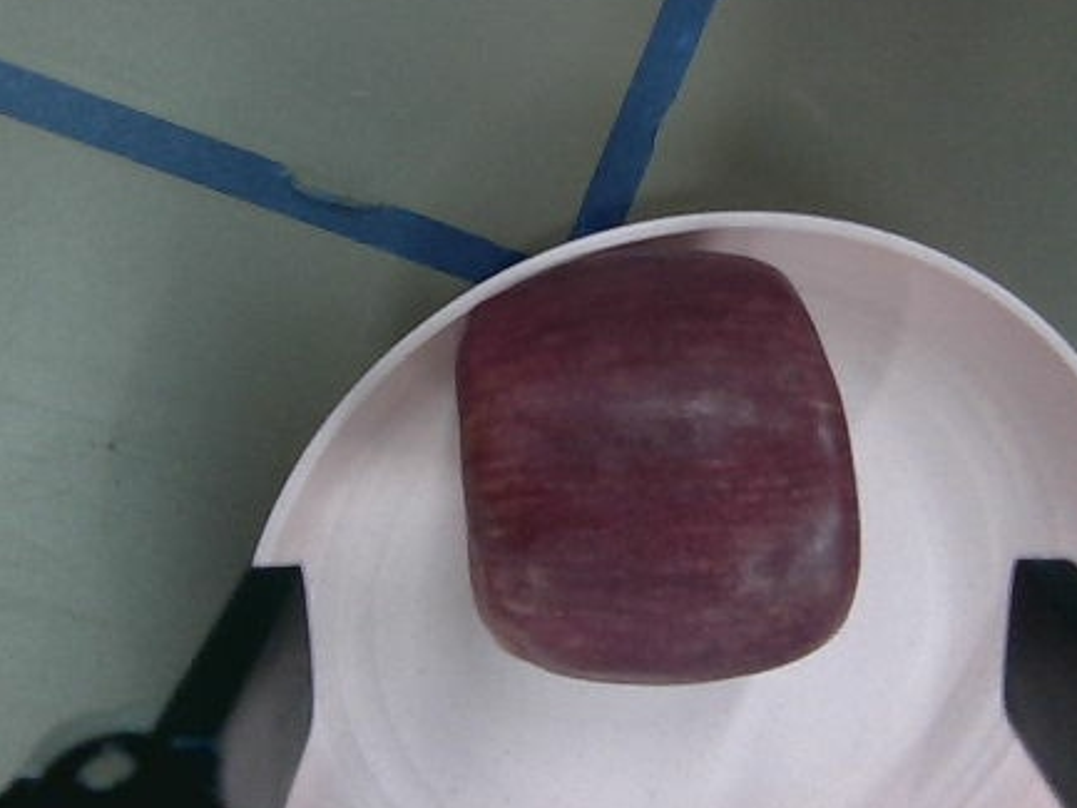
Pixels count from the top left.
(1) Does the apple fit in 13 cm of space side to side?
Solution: yep
